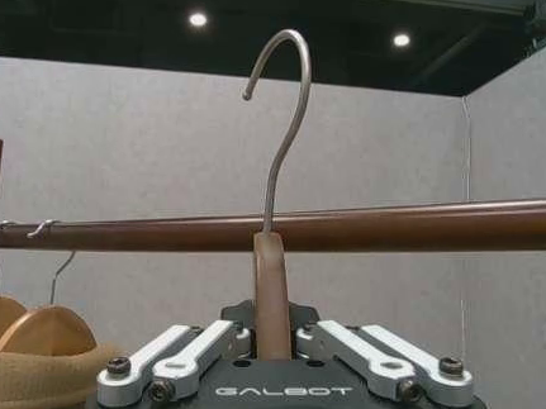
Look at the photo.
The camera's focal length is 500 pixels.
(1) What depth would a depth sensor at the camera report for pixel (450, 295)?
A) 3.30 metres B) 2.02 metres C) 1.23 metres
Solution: B
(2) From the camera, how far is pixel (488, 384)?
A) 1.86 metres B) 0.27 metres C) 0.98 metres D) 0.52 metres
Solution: A
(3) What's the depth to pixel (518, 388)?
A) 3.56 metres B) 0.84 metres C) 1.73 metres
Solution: C
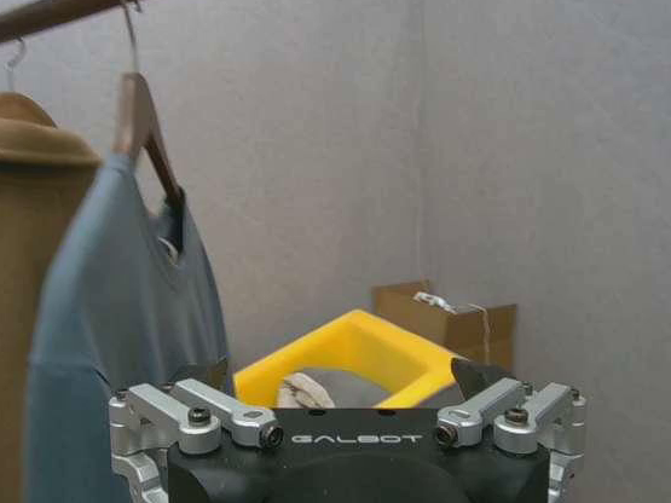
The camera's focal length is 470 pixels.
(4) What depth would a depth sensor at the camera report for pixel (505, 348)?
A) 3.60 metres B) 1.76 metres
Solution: B
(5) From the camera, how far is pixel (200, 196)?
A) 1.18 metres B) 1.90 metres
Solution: B
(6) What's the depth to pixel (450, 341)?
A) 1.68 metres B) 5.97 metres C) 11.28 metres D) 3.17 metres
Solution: A
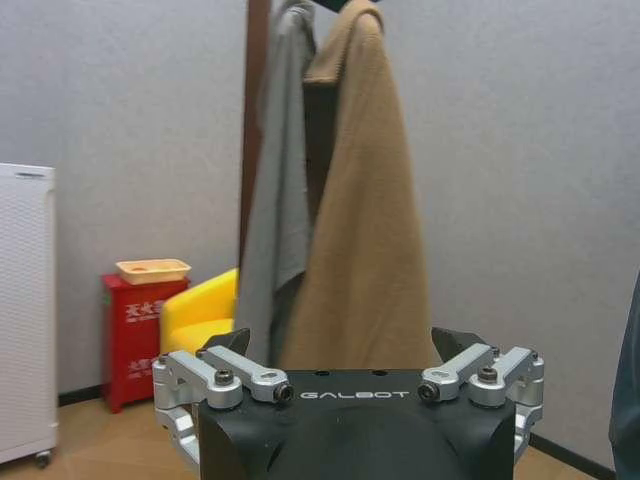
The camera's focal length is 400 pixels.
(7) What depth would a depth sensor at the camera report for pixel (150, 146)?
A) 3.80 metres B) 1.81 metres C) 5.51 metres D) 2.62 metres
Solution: B
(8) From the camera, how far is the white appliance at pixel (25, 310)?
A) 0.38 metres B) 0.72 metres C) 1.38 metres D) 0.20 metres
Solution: C
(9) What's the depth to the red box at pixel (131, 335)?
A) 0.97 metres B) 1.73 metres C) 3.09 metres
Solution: B
